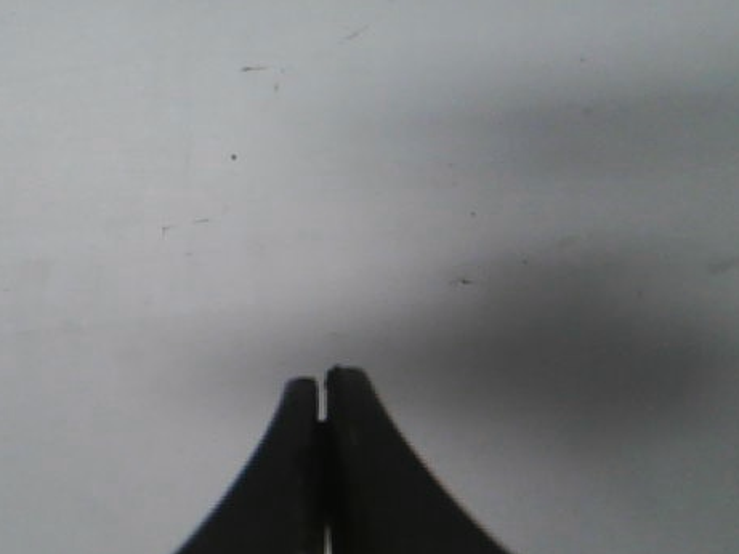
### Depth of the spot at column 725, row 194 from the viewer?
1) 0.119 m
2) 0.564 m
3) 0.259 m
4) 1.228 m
3)

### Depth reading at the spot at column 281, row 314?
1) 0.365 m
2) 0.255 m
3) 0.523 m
2)

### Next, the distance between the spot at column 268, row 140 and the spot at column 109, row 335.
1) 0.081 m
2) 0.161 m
1)

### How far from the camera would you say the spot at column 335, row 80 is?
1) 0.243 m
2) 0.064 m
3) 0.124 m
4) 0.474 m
1)

